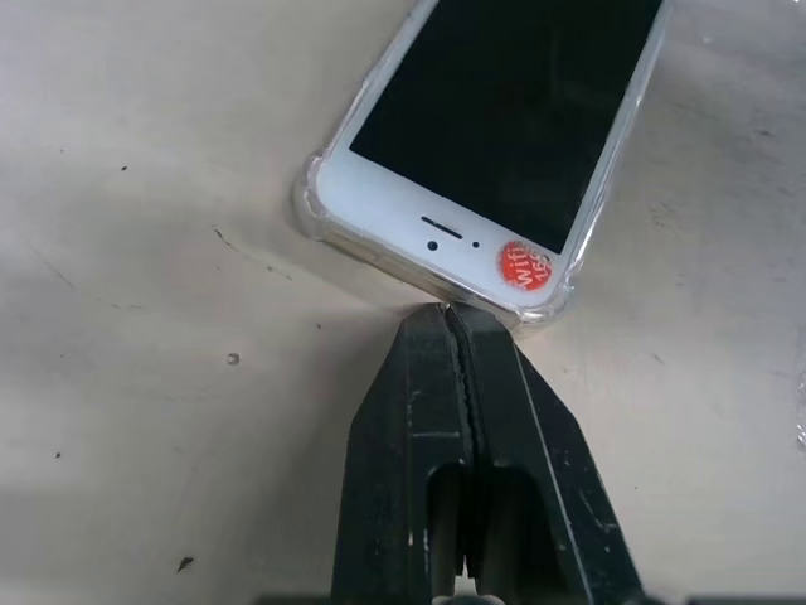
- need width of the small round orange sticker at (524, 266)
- 1.1 centimeters
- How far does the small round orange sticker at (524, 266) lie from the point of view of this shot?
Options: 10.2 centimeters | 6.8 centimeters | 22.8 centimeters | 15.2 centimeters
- 10.2 centimeters
